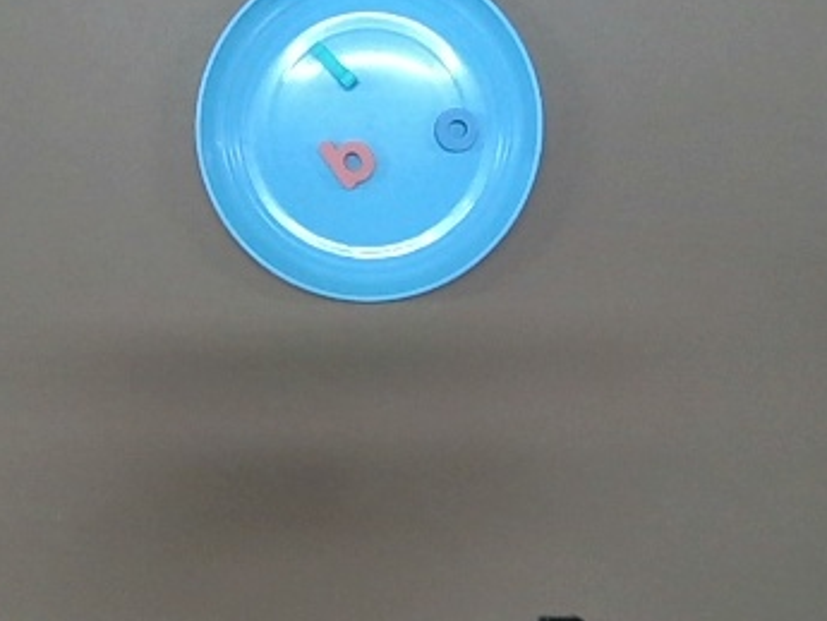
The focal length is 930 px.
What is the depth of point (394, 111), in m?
0.546
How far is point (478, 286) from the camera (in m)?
0.566
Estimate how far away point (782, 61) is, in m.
0.540
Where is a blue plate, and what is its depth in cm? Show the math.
Location: (267, 181)
Edges: (244, 251), (493, 2)
Span in pixels = √((493 - 244)² + (251 - 2)²) = 352 px
Physical span ≈ 19.9 cm
Distance from the camera = focal length · physical span / span in pixels = 930 · 19.9 / 352 = 52.6 cm
